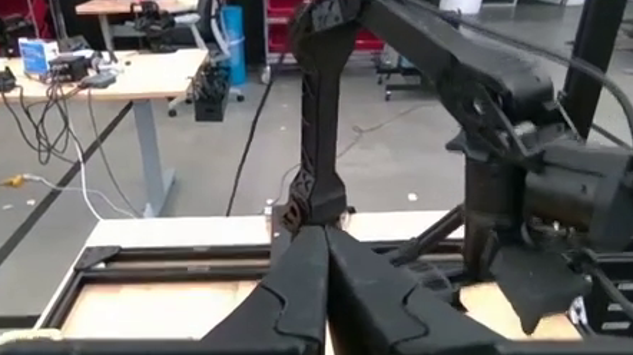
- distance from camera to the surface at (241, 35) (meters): 4.0
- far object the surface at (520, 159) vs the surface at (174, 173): surface at (174, 173)
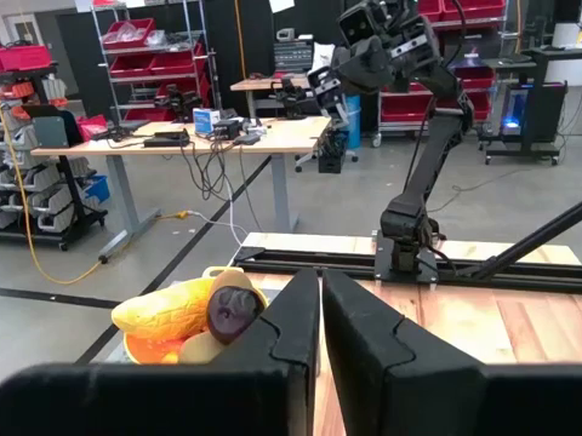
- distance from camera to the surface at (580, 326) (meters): 0.7
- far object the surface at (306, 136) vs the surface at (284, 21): surface at (284, 21)
